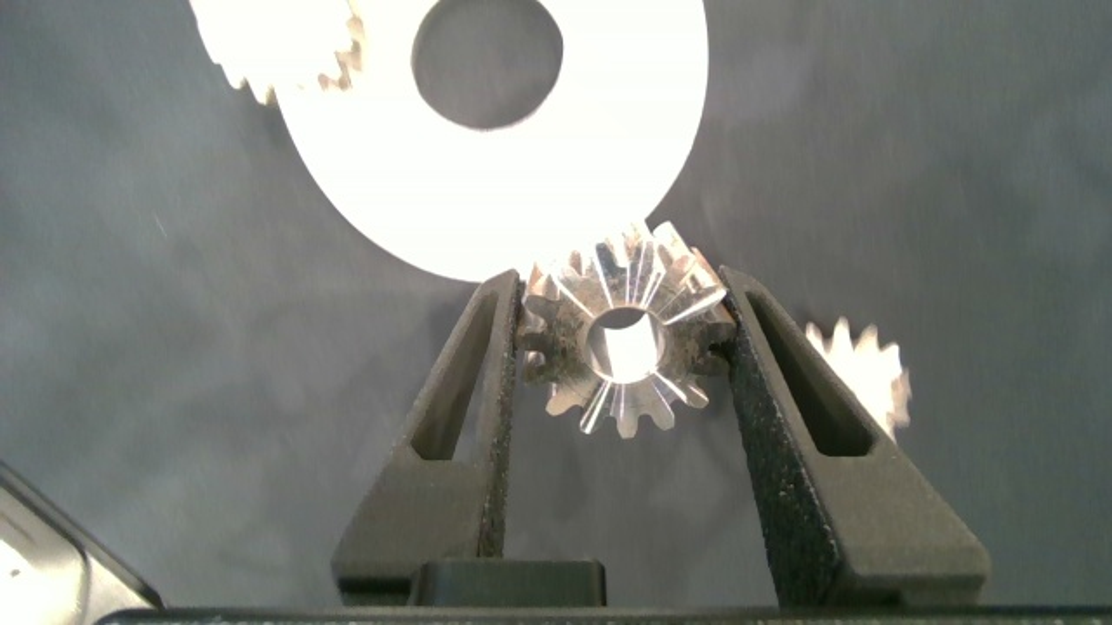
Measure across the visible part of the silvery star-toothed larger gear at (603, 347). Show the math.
Actual span ~ 4.3 cm
Endpoints: (526, 380), (723, 296)
Apparent span = sqrt((723 - 526)**2 + (380 - 296)**2) = 214 px
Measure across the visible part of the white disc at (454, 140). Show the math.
Actual span ~ 13.2 cm
Endpoints: (294, 140), (692, 140)
Apparent span = 692 - 294 = 398 px
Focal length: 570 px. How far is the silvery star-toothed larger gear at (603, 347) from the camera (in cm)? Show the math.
Depth = focal length * actual span / apparent span = 570 * 4.3 / 214 = 11.5 cm
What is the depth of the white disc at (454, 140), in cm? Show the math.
Depth = focal length * actual span / apparent span = 570 * 13.2 / 398 = 18.9 cm
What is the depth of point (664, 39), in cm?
17.7
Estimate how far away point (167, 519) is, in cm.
23.2
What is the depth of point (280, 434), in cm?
22.1
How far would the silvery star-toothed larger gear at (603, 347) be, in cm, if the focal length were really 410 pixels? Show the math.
Depth = focal length * actual span / apparent span = 410 * 4.3 / 214 = 8.2 cm
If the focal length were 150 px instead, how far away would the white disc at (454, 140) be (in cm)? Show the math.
Depth = focal length * actual span / apparent span = 150 * 13.2 / 398 = 5.0 cm
